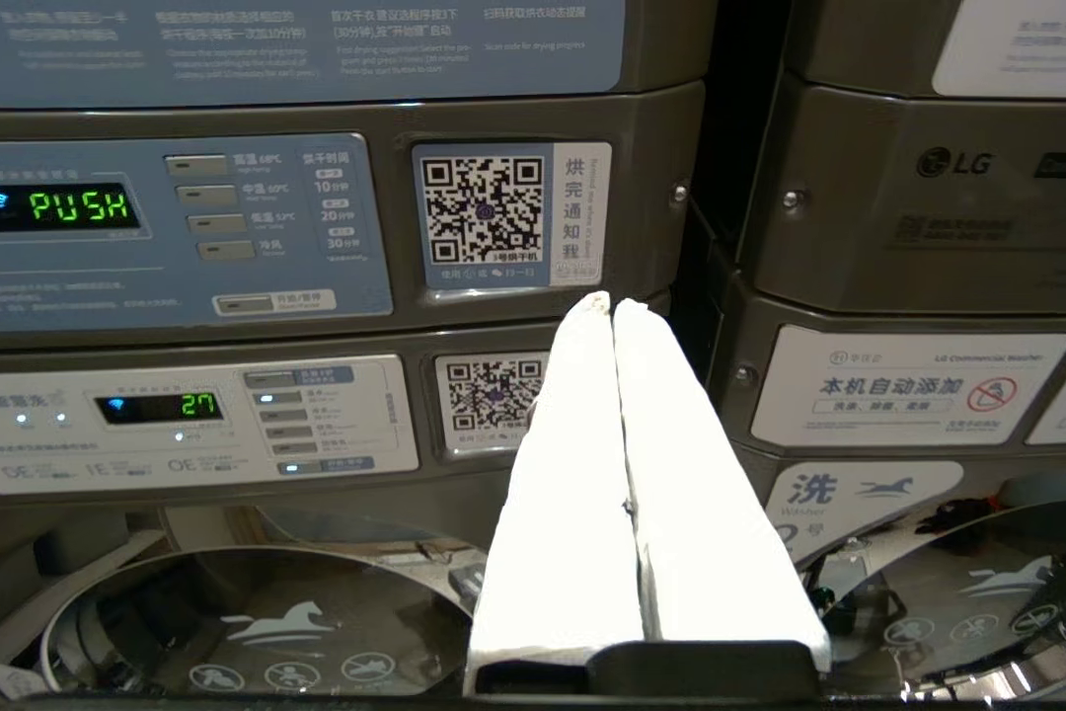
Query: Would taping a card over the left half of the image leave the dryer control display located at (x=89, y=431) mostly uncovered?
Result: no
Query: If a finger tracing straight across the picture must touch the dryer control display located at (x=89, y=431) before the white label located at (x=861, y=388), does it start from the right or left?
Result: left
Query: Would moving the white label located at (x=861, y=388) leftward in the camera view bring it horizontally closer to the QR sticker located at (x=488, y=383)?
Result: yes
